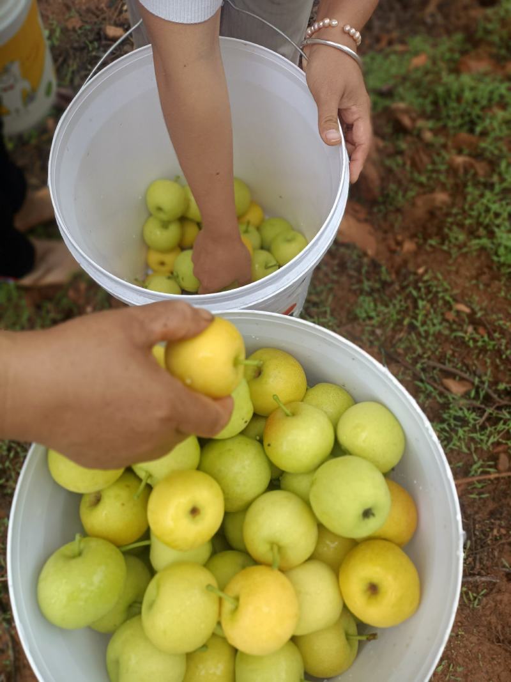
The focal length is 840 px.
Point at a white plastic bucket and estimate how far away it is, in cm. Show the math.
Position in the image: (145, 153)
Edges: (49, 173), (345, 169)
Span in pixels = sqrt((345 - 49)**2 + (173 - 169)**2) = 296 px
True span ~ 31.6 cm
Distance from the camera = focal length * true span / span in pixels = 840 * 31.6 / 296 = 89.7 cm
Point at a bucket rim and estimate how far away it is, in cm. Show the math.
Position in the image: (211, 298)
Edges: (64, 112), (317, 261)
Span in pixels = sqrt((317 - 64)**2 + (261 - 112)**2) = 294 px
True span ~ 26.9 cm
Distance from the camera = focal length * true span / span in pixels = 840 * 26.9 / 294 = 76.9 cm
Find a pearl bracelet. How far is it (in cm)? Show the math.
Position in the image: (334, 23)
Edges: (309, 26), (359, 33)
Span in pixels = sqrt((359 - 309)**2 + (33 - 26)**2) = 50 px
True span ~ 5.0 cm
Distance from the camera = focal length * true span / span in pixels = 840 * 5.0 / 50 = 84.0 cm
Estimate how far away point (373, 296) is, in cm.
104.9
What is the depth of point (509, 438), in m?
0.93
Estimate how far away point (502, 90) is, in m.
1.18
